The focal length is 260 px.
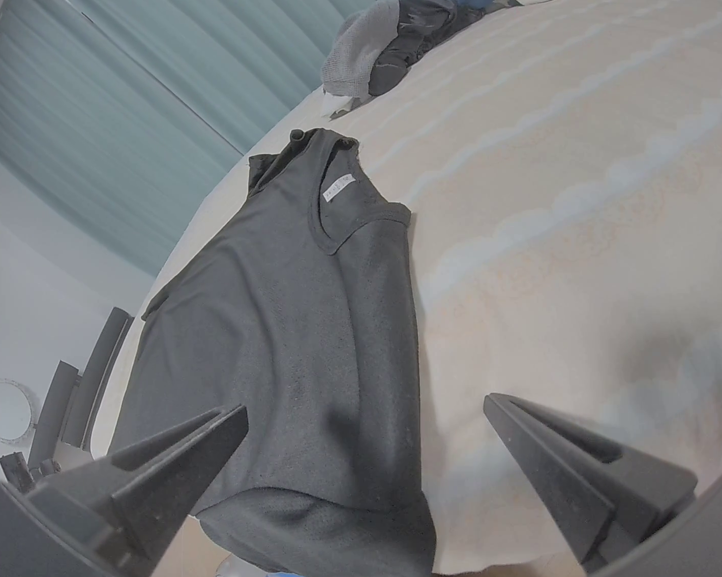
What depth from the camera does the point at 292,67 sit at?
116.1 centimetres

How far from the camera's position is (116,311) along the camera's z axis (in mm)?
1768

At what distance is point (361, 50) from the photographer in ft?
0.975

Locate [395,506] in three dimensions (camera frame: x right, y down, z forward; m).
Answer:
(0.012, 0.075, 0.076)

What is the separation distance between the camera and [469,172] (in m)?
0.137

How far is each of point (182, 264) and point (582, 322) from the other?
767 millimetres

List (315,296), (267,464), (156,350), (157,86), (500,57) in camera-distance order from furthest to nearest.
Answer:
1. (157,86)
2. (156,350)
3. (500,57)
4. (315,296)
5. (267,464)

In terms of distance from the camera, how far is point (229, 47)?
39.51 inches

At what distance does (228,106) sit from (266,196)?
4.837 feet

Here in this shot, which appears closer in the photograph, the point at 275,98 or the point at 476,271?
the point at 476,271

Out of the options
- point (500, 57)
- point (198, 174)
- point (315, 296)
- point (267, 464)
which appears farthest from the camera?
point (198, 174)

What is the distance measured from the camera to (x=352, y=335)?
0.127m

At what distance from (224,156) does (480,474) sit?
1.981 m

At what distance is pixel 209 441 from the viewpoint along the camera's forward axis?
2.74 inches

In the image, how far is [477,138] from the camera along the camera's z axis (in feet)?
0.485

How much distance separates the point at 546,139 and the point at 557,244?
0.072 metres

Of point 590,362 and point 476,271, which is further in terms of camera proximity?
point 476,271

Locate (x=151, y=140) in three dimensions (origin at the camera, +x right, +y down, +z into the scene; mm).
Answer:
(-1422, -981, 1322)

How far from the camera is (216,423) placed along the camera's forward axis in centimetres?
7.7

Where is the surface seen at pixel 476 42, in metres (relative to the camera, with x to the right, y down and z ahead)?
(0.151, -0.316, 0.241)

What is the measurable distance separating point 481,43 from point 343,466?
427mm

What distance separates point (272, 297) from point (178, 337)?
0.724ft

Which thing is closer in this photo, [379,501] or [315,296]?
[379,501]
